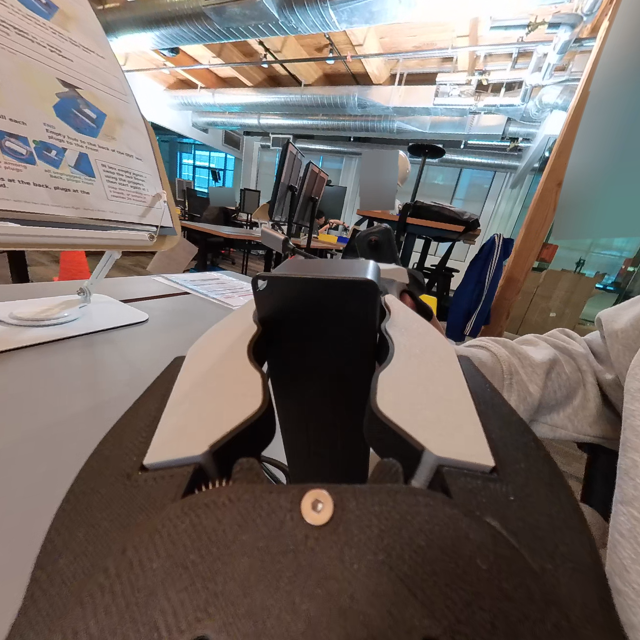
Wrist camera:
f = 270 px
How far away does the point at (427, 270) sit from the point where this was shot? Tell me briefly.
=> The camera is 218.2 centimeters from the point at (427, 270).
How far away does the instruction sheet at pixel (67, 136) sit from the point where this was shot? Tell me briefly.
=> The camera is 34.3 centimeters from the instruction sheet at pixel (67, 136).
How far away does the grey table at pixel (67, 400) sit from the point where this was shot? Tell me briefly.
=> The camera is 26.6 centimeters from the grey table at pixel (67, 400).
